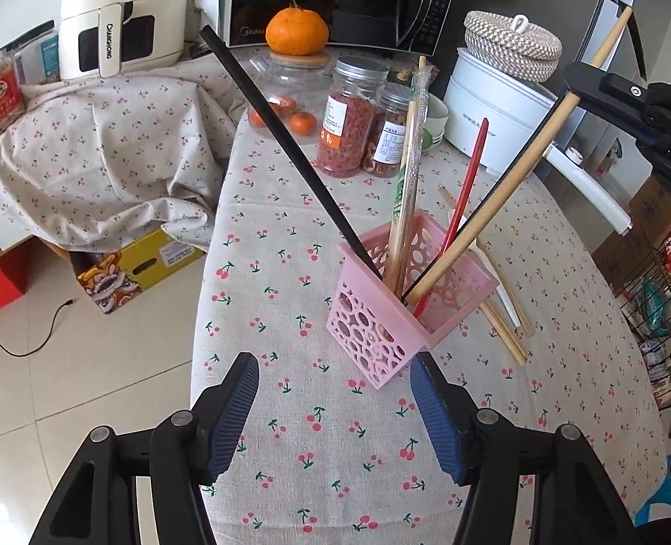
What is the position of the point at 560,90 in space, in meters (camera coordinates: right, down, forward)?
(0.504, -0.417, 0.440)

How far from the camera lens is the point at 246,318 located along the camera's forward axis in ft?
0.790

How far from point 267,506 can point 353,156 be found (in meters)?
0.365

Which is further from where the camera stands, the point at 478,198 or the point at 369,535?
the point at 478,198

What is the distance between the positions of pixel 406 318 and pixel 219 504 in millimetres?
176

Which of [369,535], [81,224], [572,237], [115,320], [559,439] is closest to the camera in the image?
[559,439]

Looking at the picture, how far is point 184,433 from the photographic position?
6.5 centimetres

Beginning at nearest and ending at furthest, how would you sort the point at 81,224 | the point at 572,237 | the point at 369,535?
the point at 369,535 → the point at 81,224 → the point at 572,237

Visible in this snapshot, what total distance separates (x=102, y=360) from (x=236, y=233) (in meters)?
0.464

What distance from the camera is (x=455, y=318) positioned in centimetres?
15.2

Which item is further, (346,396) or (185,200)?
(185,200)

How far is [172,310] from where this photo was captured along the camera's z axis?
1.830ft

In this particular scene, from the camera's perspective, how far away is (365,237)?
0.181 m

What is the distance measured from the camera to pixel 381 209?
0.350 metres

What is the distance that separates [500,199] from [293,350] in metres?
0.182

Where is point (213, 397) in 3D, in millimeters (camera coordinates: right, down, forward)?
(-38, 39, 82)

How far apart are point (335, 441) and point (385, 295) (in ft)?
0.391

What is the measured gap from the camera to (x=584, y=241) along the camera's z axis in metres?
1.036

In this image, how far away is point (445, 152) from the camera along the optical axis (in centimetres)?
47.7

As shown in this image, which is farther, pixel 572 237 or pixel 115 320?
pixel 115 320

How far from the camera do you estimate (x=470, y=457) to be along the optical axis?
0.201 ft

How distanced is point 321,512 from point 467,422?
0.157 metres

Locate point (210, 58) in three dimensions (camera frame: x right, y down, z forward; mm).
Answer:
(-209, -362, 380)
